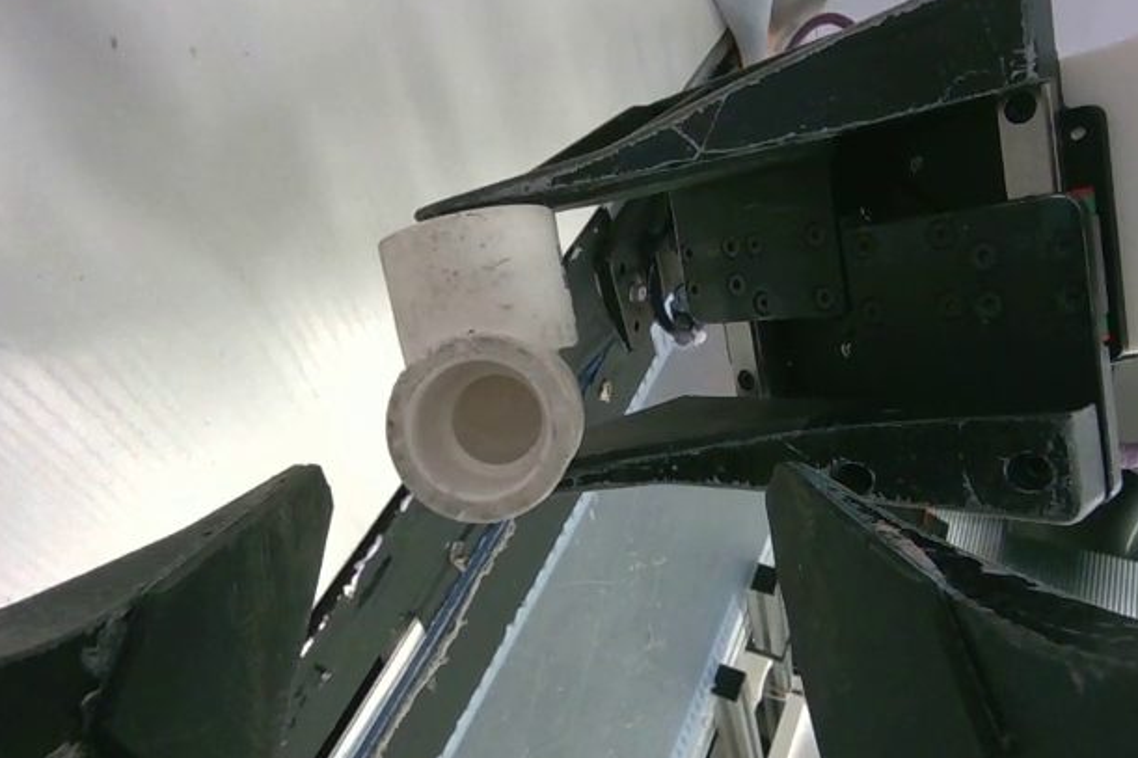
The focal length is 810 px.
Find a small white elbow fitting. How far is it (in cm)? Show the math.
Position in the image: (487, 397)
Edge pixels: (466, 213), (493, 520)
Apparent span = sqrt((493 - 466)^2 + (520 - 213)^2) = 308 px
Physical span: about 5.7 cm
Depth = focal length * physical span / apparent span = 810 * 5.7 / 308 = 15.0 cm
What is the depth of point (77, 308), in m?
0.184
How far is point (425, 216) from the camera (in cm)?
16.5
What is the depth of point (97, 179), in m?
0.183
